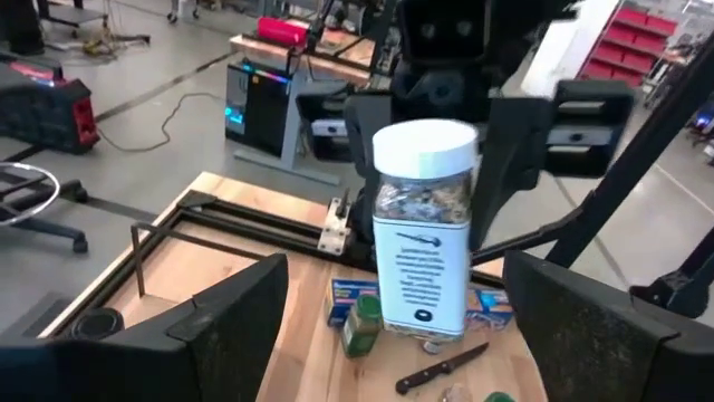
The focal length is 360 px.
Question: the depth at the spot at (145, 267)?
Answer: 24.2 inches.

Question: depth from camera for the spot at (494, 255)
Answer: 26.5 inches.

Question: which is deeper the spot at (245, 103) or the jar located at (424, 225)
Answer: The spot at (245, 103).

